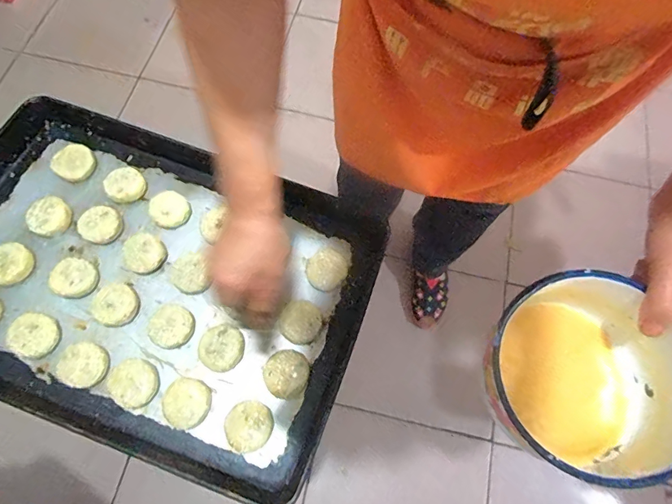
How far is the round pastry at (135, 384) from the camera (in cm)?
53.7
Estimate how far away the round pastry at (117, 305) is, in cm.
57.2
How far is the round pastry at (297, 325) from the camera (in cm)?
58.2
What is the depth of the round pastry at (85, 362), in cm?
54.1
